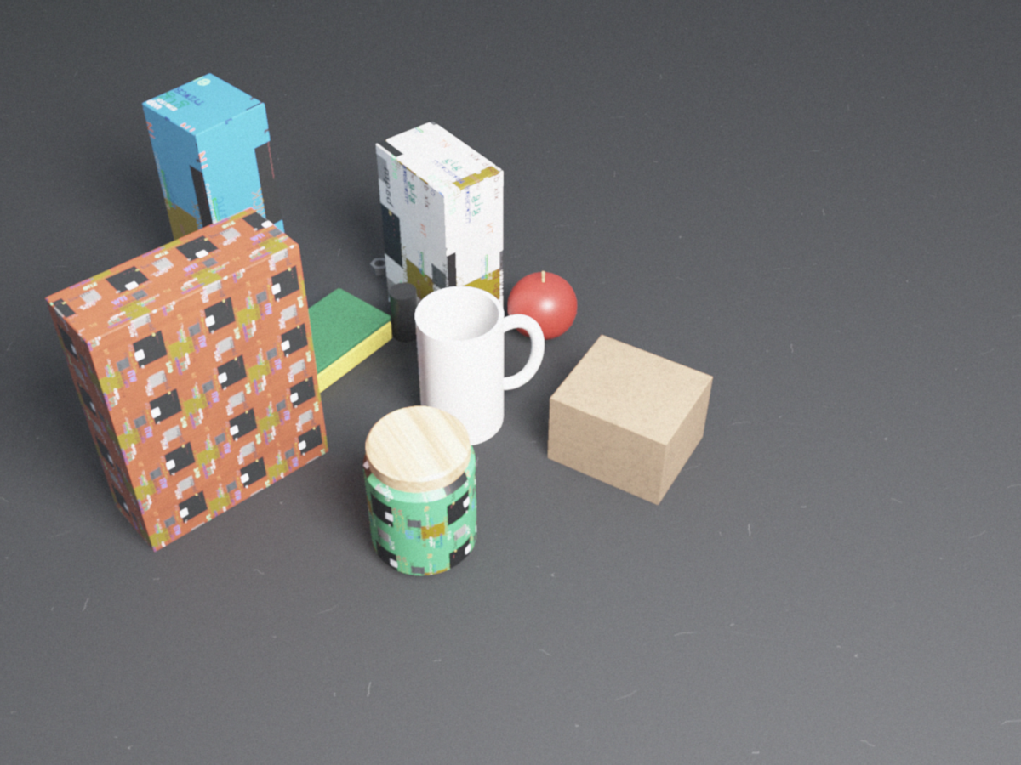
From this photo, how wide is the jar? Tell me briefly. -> 77mm wide.
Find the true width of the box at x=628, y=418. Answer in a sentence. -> I'd say 125mm.
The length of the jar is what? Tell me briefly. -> Best guess, 124mm.
